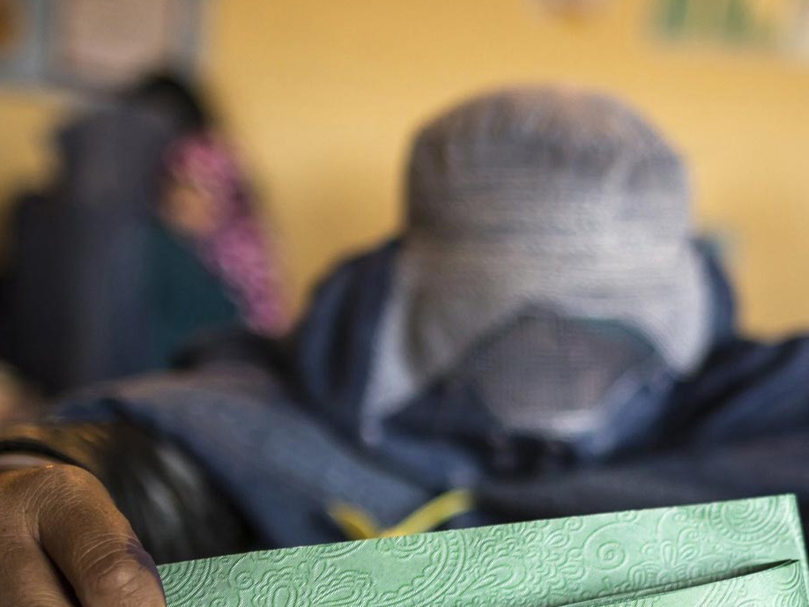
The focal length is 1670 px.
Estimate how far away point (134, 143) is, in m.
2.203
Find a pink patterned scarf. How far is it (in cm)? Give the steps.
Position in the image: (230, 228)
Opposite edges: (192, 136), (273, 335)
Size in the image = sqrt((273 - 192)**2 + (335 - 136)**2) = 215 px
Real size ~ 29.8 cm
Depth = focal length * real size / size in the image = 1670 * 29.8 / 215 = 231.5 cm
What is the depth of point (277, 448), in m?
1.019
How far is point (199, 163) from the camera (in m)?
2.245
